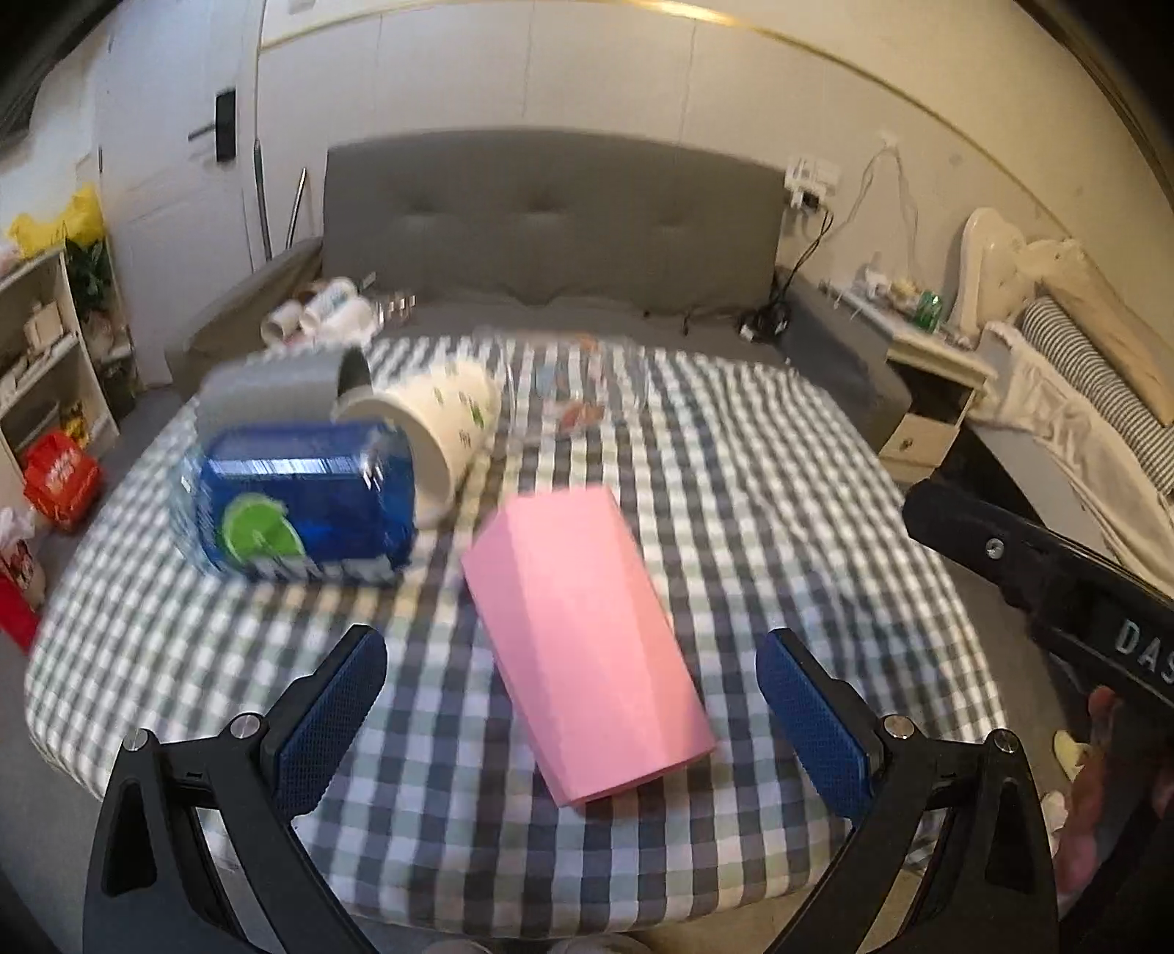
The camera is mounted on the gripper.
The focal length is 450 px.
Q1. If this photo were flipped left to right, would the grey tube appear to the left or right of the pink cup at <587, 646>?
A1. Right.

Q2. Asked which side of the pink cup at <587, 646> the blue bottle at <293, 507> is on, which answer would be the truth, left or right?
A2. Left.

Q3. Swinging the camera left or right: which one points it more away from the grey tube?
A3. Right.

